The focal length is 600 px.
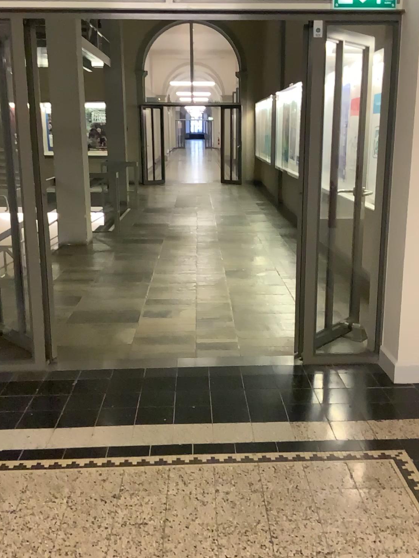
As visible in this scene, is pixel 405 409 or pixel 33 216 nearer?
pixel 405 409

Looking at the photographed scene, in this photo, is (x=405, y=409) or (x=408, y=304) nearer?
(x=405, y=409)

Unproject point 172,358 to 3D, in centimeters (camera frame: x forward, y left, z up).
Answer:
(404, 24, -53)

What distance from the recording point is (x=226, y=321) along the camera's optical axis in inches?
185

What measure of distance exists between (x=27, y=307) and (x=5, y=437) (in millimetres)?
1186

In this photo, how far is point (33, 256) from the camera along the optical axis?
12.4 ft

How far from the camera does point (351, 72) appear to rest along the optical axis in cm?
417

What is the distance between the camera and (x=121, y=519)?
2.39 metres

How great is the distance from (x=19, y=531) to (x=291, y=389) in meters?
1.73

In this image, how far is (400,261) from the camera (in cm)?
344

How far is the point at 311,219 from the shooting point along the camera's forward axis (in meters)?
3.90

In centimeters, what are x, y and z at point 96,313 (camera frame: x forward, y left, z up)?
(487, 91, -27)

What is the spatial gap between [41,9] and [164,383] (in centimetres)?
226

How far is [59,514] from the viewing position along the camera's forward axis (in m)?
2.43

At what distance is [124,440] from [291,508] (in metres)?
0.89

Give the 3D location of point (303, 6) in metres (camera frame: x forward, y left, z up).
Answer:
(3.31, -0.53, 1.53)

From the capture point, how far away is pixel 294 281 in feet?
13.7

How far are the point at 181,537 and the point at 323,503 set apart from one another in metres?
0.60

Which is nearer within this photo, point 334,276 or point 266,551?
point 266,551

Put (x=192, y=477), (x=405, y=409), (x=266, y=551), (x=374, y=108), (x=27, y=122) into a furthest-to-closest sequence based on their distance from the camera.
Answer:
1. (x=374, y=108)
2. (x=27, y=122)
3. (x=405, y=409)
4. (x=192, y=477)
5. (x=266, y=551)

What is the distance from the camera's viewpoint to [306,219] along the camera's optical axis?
392 centimetres

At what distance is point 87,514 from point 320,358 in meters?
1.99

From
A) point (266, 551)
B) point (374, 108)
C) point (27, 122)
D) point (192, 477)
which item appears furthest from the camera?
point (374, 108)
